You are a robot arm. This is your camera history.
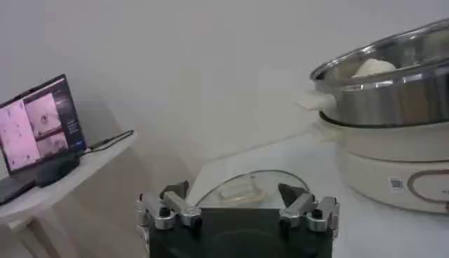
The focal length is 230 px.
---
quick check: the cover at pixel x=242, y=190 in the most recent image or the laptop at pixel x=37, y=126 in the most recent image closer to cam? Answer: The cover.
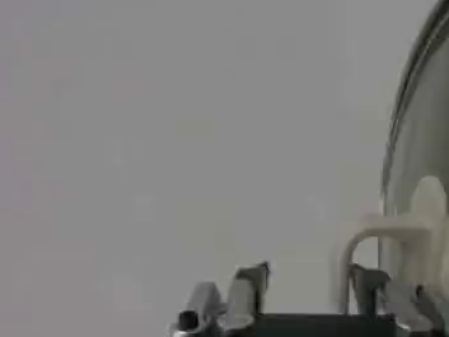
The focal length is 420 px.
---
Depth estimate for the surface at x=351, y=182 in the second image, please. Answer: 471 mm.
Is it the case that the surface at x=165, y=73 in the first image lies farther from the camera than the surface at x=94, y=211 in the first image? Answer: No.
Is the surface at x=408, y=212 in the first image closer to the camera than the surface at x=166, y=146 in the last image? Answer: Yes.
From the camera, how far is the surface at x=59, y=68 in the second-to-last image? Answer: 833 mm.
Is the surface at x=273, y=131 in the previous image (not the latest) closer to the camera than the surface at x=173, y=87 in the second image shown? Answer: No.
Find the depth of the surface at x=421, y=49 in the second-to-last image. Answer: 447 mm.
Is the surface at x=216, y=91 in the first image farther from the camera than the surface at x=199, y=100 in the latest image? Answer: Yes.
